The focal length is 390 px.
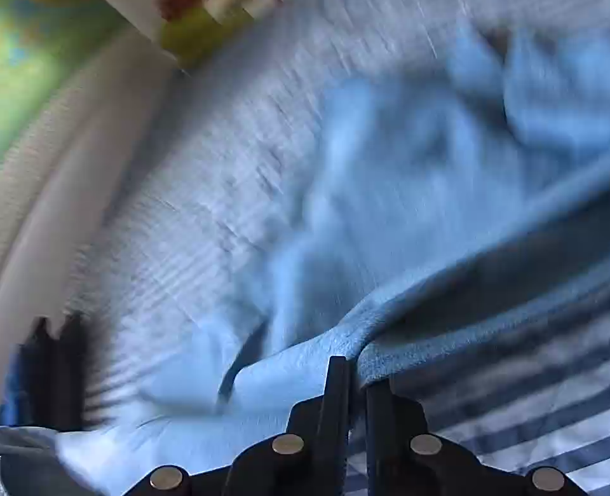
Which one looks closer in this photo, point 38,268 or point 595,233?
point 595,233

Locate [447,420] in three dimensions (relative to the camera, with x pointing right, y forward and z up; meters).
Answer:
(0.061, 0.153, -0.077)

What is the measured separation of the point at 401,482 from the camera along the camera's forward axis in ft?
0.226

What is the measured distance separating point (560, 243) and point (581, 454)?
0.087 meters

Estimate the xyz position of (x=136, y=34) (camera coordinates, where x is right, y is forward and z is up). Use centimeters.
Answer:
(-75.5, 140.3, 91.3)

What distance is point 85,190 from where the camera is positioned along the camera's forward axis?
995mm

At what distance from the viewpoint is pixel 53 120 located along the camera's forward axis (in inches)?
37.17

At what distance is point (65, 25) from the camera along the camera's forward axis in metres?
1.059

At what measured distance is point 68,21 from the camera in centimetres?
108.1

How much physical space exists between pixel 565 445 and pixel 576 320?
0.177ft

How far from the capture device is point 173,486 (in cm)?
6.6

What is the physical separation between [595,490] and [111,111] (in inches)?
56.64

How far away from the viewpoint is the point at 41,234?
837mm

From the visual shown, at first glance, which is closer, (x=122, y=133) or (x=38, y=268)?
(x=38, y=268)

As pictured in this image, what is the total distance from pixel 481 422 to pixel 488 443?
10 mm

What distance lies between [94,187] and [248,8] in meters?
0.707

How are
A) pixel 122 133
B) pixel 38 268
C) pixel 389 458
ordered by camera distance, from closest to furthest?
pixel 389 458
pixel 38 268
pixel 122 133

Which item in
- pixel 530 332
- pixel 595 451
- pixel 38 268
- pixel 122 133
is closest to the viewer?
pixel 595 451

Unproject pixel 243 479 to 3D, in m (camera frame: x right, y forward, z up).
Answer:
(-0.013, 0.066, -0.045)

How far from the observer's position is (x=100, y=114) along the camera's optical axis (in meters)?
1.121

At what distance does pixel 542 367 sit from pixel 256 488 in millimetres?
131

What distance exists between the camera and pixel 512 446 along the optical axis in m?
0.128
